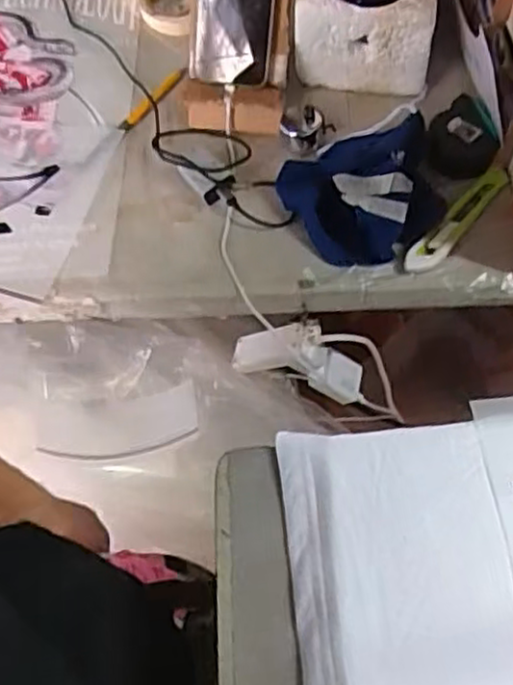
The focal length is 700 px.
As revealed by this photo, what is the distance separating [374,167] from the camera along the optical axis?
659 mm

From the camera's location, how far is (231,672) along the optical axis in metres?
0.43

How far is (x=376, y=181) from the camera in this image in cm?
65.7

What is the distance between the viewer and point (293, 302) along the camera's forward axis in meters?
0.68

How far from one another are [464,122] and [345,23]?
158 millimetres

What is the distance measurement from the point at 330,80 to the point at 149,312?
32.9 centimetres

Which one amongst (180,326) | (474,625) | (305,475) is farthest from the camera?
(180,326)

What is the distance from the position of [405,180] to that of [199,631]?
432 millimetres

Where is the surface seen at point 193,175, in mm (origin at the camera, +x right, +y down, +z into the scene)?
(-63, -170, 712)

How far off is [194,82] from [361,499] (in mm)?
514

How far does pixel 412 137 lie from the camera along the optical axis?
695mm

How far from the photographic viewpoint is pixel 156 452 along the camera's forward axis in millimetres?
812

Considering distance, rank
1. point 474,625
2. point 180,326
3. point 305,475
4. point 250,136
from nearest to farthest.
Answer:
point 474,625 → point 305,475 → point 250,136 → point 180,326

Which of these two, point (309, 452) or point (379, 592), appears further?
point (309, 452)

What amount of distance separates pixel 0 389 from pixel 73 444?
0.10 m

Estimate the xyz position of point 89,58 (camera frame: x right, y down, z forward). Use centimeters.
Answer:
(-19.7, -33.8, 83.1)

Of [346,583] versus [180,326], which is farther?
[180,326]

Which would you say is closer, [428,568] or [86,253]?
[428,568]

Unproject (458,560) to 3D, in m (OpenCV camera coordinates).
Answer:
(0.121, 0.130, 0.419)

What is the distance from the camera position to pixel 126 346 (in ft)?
2.72

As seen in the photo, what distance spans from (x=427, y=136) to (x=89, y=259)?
1.189ft

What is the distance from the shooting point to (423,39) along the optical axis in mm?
695

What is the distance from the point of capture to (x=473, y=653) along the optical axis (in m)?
0.40
